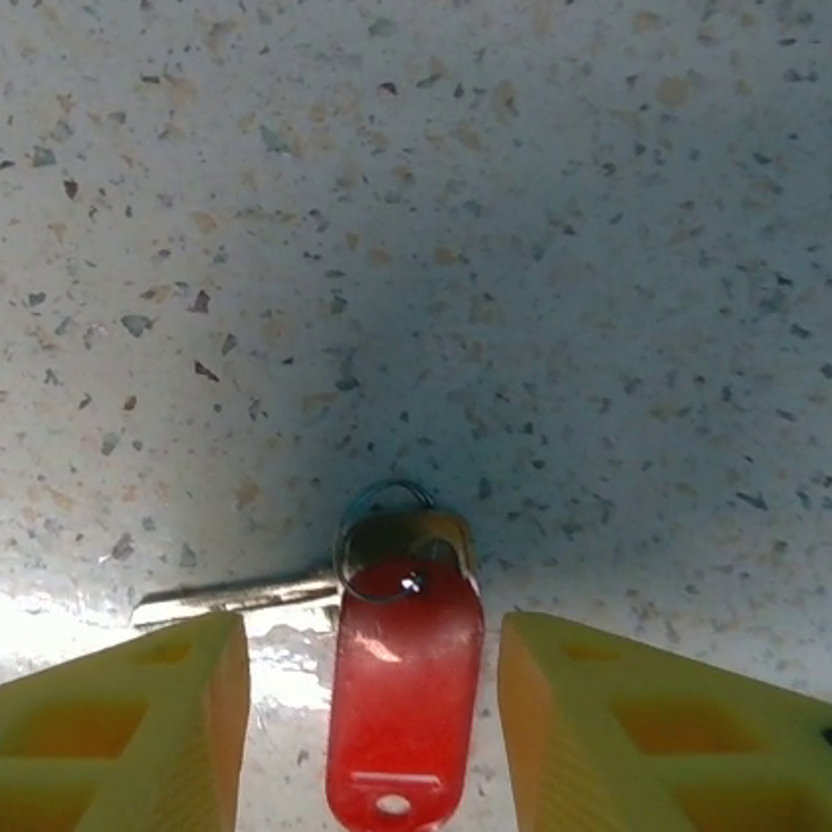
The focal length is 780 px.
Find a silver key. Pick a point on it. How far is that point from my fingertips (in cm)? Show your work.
Where the fingertips would meet: pixel (372, 652), depth ≈ 9.3 cm
Silver key: pixel (315, 589), depth ≈ 11.8 cm
Ahead = object depth - fingertip depth = 11.8 - 9.3 = 2.5 cm
Right of the fingertips ≈ -0.8 cm
Down from the fingertips ≈ 0.0 cm
Distance = sqrt(ahead^2 + right^2 + down^2) = sqrt(2.5^2 + (-0.8)^2 + 0.0^2) = 2.6 cm
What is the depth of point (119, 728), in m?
0.072
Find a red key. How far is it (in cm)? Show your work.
Position in the image: (409, 652)
Opposite edges: (333, 691), (473, 703)
Apparent span = sqrt((473 - 333)^2 + (703 - 691)^2) = 141 px
Real span ≈ 2.1 cm
Depth = focal length * real span / apparent span = 780 * 2.1 / 141 = 11.6 cm
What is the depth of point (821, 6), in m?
0.108
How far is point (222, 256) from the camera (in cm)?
11.1
